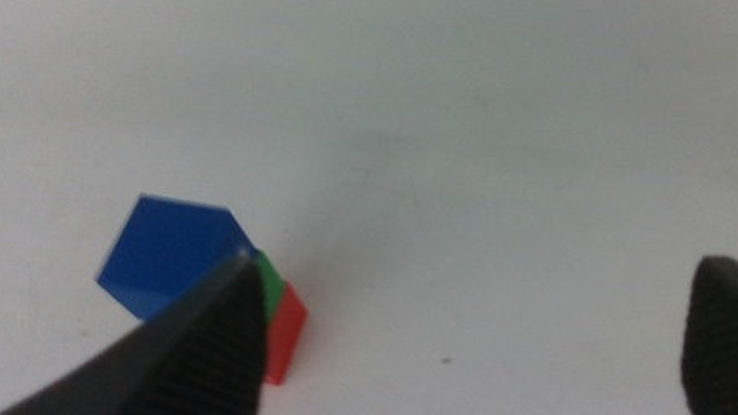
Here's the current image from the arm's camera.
How far am I from the blue cube, measured at the fingertips? (Unit: inches)
Approximately 11.4 inches.
